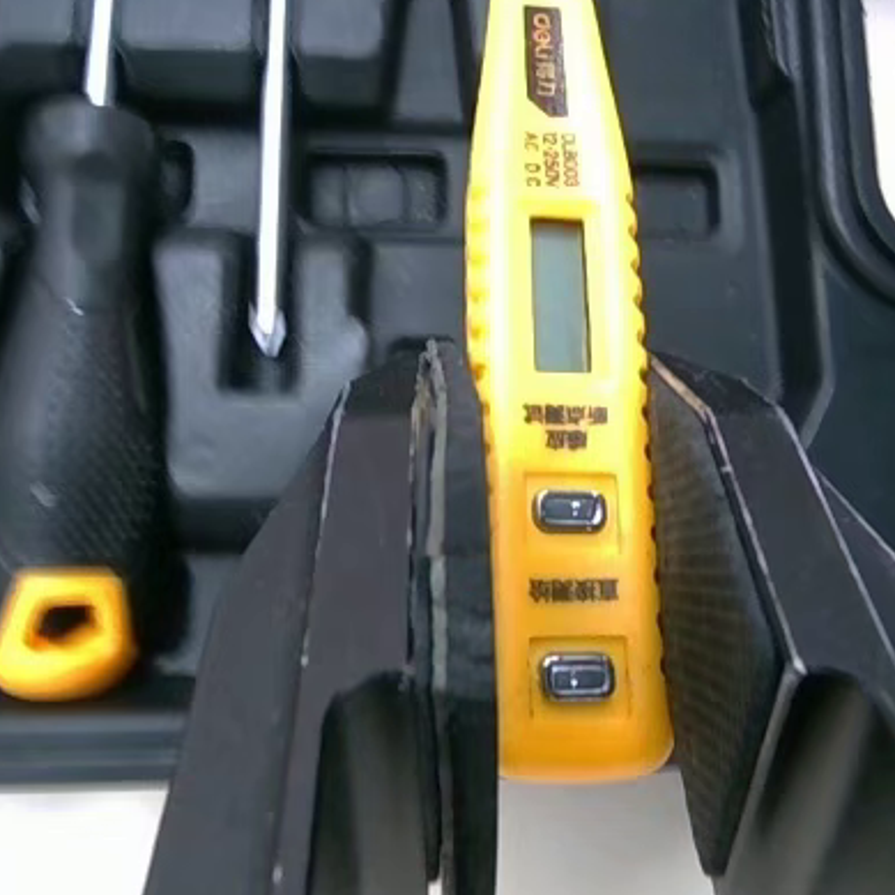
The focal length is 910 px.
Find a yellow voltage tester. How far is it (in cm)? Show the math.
Pixel: (553, 288)
Endpoints: (468, 307), (641, 295)
Size in pixels = √((641 − 468)² + (307 − 295)²) = 173 px
True size ≈ 1.8 cm
Distance = focal length × true size / size in pixels = 910 × 1.8 / 173 = 9.5 cm
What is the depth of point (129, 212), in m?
0.137
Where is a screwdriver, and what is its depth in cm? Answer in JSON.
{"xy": [67, 449], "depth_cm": 12.6}
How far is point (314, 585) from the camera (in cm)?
6.1
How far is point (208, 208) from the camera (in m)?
0.142
